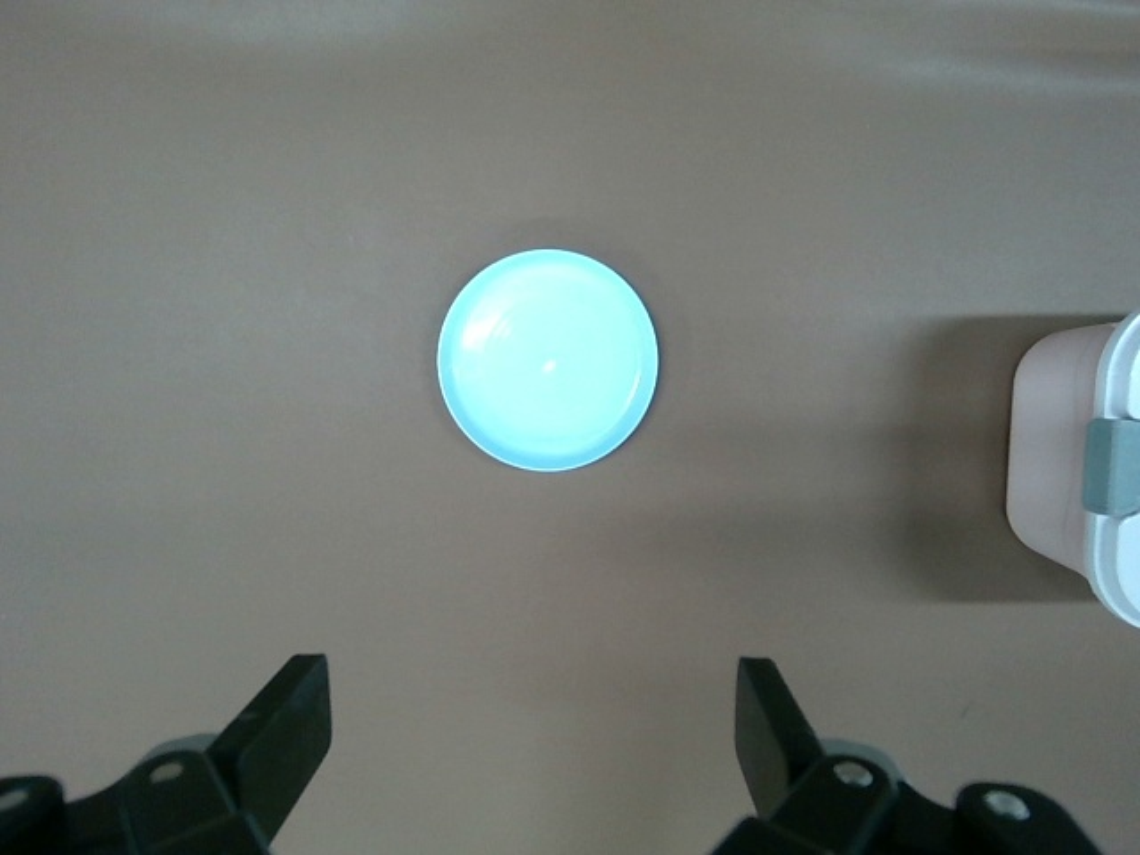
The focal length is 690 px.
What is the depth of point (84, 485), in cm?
60.7
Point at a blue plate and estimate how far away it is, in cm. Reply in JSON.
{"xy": [547, 342], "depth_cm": 58.9}
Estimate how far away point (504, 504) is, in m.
0.612
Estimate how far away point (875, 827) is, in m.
0.093
